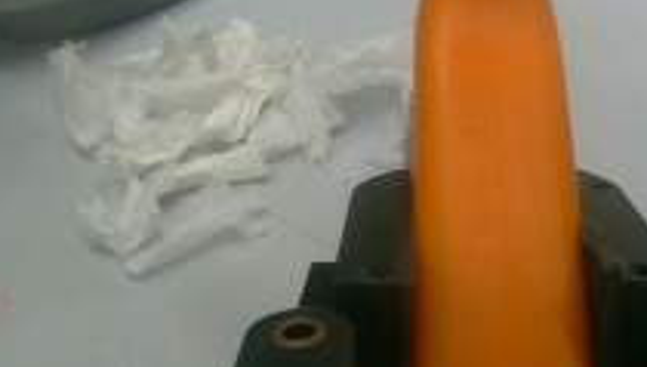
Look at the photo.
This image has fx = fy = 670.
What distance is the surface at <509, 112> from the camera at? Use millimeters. The depth is 91 millimeters.
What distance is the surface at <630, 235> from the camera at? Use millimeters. The depth is 80 millimeters.
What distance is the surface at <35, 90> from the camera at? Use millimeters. The depth is 392 millimeters.
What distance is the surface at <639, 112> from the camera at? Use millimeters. The depth is 262 millimeters.
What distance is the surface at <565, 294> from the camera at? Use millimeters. The depth is 79 millimeters.
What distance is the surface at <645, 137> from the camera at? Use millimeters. The depth is 252 millimeters.
